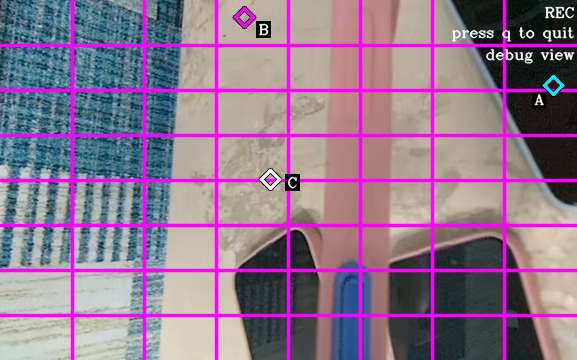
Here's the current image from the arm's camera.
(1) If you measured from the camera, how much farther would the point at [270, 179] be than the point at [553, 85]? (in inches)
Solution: 4.6 inches.
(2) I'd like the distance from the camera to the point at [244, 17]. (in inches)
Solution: 12.5 inches.
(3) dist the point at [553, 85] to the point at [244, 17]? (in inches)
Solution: 8.3 inches.
